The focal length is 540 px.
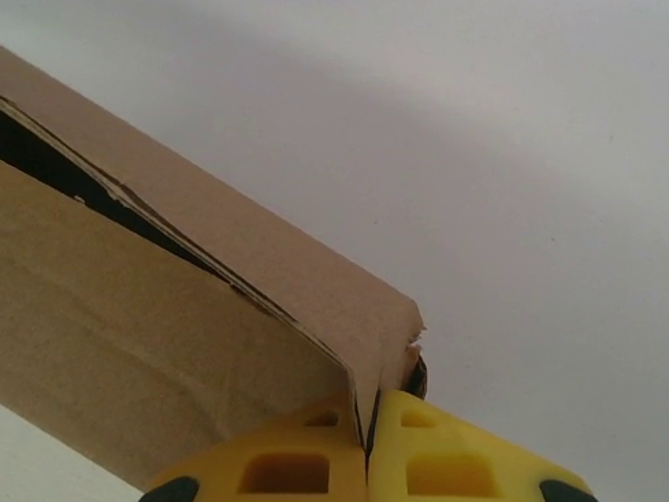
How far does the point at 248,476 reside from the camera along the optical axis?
0.07 meters

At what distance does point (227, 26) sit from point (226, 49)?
0.046ft

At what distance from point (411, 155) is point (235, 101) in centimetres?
8.3

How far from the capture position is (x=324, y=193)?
0.734 feet

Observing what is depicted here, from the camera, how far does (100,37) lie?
0.839 ft

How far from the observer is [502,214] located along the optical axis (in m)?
0.22

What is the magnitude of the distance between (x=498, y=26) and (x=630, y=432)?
18.7cm

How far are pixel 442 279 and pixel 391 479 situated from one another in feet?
0.49

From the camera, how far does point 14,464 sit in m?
0.20

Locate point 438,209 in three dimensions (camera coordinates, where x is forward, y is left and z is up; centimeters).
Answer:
(21.9, -4.3, 1.7)

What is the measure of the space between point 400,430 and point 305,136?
174 mm

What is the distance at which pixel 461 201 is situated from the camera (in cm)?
22.0

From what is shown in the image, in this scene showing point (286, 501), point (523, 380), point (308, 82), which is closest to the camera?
point (286, 501)

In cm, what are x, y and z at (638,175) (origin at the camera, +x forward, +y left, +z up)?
(22.0, -13.1, 3.2)

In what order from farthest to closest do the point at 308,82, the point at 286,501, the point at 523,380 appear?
the point at 308,82, the point at 523,380, the point at 286,501

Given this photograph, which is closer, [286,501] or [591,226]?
[286,501]

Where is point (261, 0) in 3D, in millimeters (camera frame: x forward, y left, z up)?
(260, 36, 124)

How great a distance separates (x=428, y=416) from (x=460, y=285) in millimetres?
132

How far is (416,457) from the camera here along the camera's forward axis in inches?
2.81

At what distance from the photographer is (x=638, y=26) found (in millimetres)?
247

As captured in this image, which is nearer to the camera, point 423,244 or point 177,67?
point 423,244

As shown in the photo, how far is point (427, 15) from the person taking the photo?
0.25m
